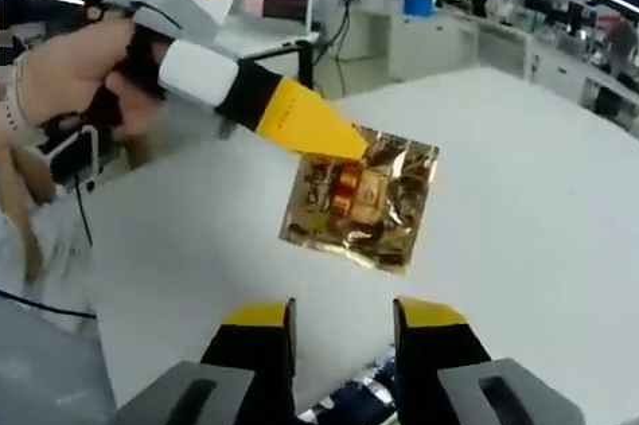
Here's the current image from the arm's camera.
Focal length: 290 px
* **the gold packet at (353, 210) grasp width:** 6.3cm
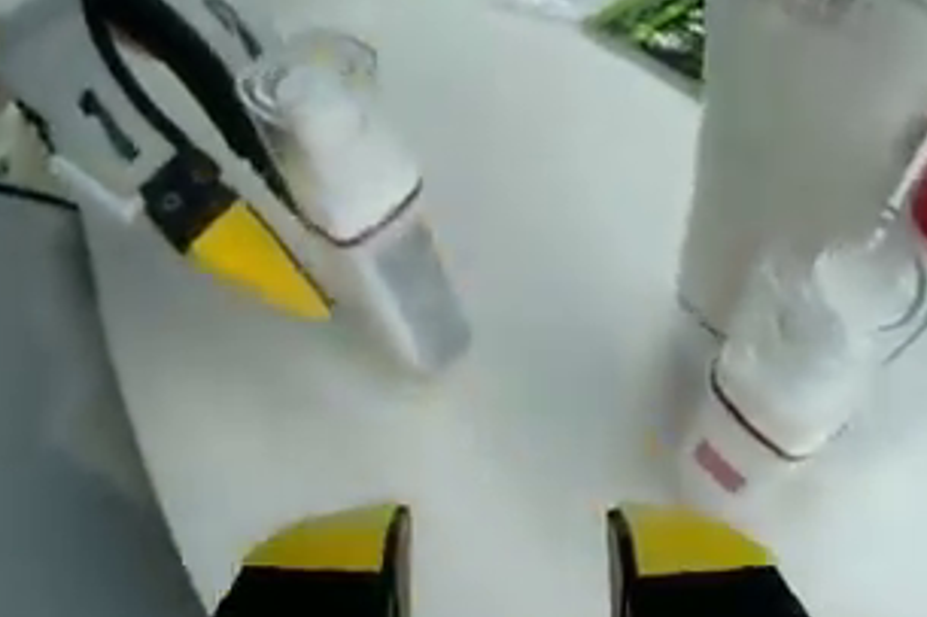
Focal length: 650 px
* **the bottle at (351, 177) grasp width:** 2.9cm
